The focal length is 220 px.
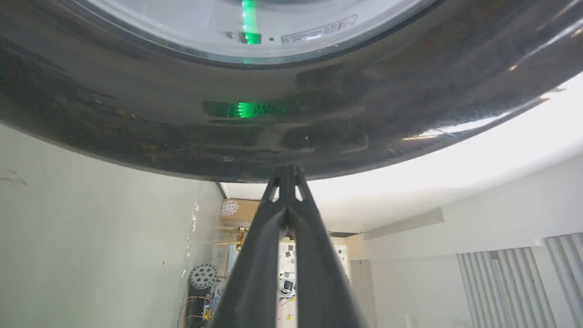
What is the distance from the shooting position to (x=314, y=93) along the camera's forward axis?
15.5 centimetres

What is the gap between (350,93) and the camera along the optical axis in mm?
155

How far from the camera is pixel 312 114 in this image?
15.8 centimetres
